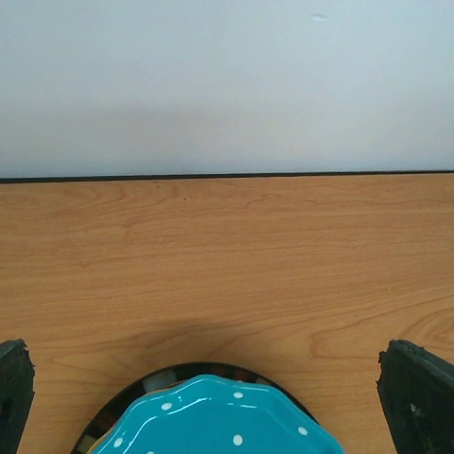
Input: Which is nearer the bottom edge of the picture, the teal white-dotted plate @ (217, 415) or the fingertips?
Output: the teal white-dotted plate @ (217, 415)
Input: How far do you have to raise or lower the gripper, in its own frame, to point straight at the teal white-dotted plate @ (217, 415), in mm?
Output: down: 167
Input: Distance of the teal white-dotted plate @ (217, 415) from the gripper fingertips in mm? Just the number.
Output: 203
